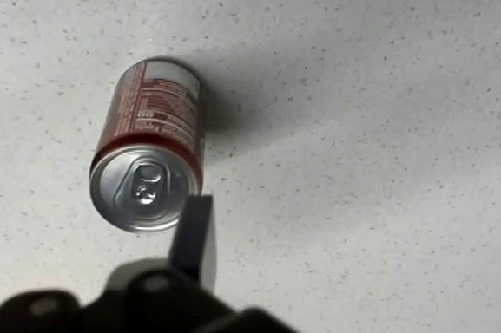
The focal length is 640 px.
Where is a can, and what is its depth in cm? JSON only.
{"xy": [146, 164], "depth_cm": 30.9}
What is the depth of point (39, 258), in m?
0.464
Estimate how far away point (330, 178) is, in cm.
43.8
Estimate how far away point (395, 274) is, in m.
0.491
